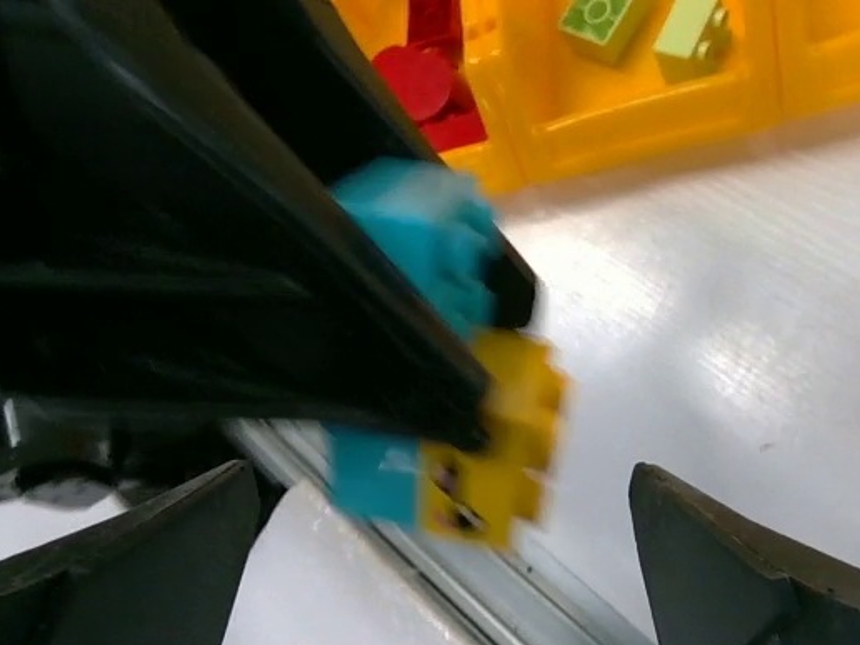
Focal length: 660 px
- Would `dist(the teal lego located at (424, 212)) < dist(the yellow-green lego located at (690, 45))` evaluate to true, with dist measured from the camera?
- yes
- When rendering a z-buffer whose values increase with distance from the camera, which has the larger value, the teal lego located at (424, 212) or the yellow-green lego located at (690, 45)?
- the yellow-green lego
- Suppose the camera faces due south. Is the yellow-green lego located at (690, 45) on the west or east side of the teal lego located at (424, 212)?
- west
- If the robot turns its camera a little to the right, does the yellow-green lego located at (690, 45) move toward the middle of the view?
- yes
